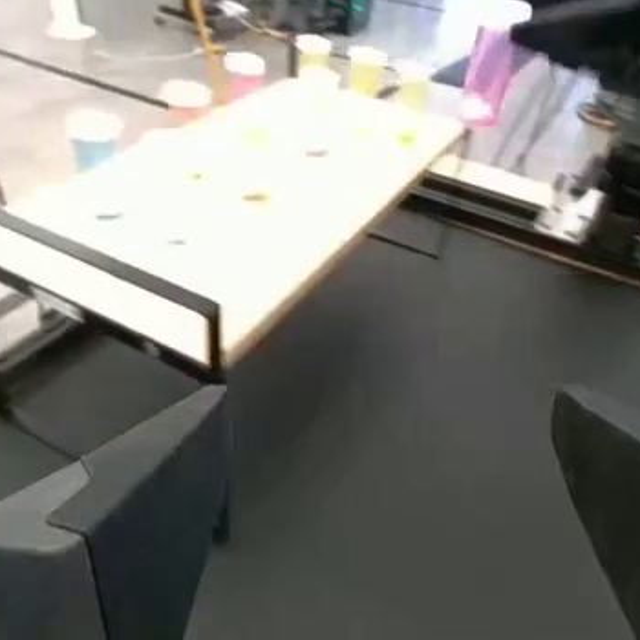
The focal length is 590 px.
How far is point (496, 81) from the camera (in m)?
0.336
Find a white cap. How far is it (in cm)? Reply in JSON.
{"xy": [185, 94], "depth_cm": 40.4}
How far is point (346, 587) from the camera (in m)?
0.354
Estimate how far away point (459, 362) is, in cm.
52.4
